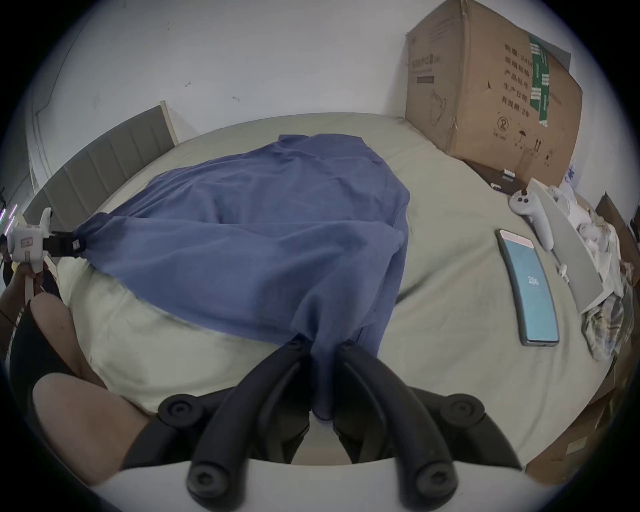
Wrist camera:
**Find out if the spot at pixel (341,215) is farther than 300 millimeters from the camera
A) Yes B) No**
B) No

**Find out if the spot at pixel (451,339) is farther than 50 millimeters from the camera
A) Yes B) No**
A) Yes

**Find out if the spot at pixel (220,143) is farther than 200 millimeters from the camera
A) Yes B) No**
A) Yes

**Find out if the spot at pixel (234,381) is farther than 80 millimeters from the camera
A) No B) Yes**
B) Yes

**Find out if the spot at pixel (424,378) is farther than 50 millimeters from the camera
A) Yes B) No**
A) Yes

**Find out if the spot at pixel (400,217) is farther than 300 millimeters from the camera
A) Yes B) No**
B) No

